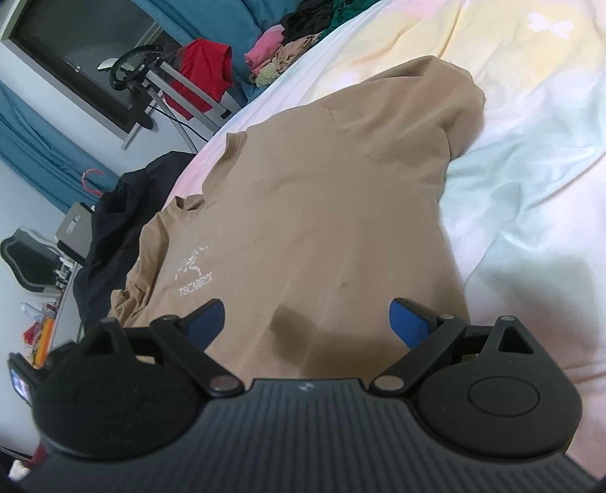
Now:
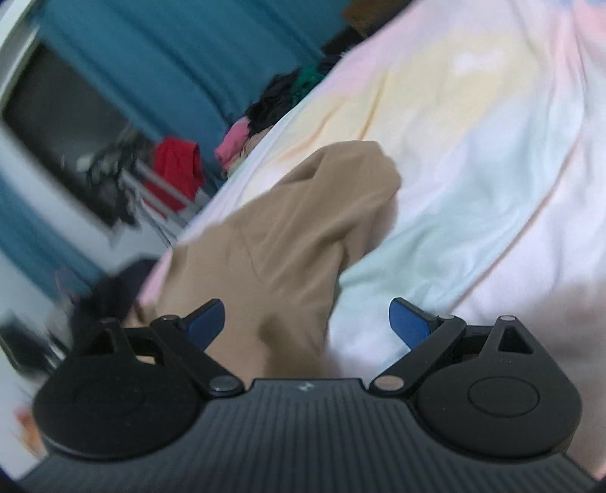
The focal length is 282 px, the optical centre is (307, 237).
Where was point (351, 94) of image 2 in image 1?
[422, 17]
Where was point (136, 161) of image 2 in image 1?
[162, 64]
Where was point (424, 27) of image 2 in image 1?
out of view
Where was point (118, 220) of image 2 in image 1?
[137, 124]
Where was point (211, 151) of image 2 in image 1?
[242, 55]
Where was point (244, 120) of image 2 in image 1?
[278, 27]
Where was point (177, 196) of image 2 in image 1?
[203, 97]
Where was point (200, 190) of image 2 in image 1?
[226, 93]
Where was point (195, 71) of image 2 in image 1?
out of view
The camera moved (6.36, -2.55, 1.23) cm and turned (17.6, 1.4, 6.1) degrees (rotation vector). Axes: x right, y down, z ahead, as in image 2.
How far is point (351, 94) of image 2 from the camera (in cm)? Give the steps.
Same point in image 1: (422, 17)
Lens distortion: too large to triangulate
Depth ≈ 35.6 cm
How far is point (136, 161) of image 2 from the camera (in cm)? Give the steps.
Same point in image 1: (162, 64)
Lens distortion: too large to triangulate
Depth ≈ 106.2 cm
